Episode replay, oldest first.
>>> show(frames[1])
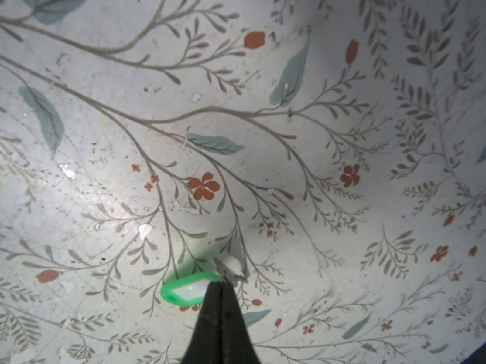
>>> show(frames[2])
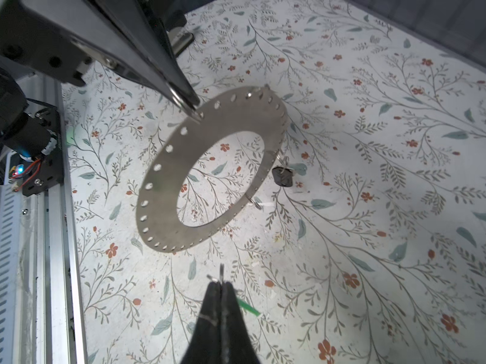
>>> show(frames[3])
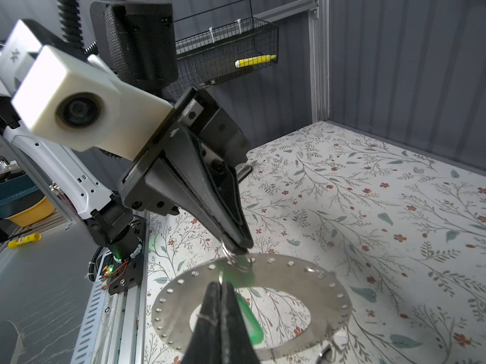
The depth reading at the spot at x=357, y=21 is 61.4 centimetres.
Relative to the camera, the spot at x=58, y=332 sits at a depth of 36.3 centimetres.
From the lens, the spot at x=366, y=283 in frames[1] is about 17.9 centimetres away.
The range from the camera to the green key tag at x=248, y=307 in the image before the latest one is 24.5 centimetres.
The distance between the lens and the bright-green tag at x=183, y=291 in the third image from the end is 12.0 centimetres.
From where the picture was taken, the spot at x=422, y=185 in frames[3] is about 47.4 centimetres away.
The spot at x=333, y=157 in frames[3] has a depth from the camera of 62.7 centimetres.
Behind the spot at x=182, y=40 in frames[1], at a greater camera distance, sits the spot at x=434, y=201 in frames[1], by 8.4 centimetres.
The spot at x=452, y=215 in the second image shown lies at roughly 28.2 centimetres from the camera.
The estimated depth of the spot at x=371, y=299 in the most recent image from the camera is 32.3 centimetres.
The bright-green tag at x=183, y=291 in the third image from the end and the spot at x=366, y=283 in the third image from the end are 14.7 centimetres apart.
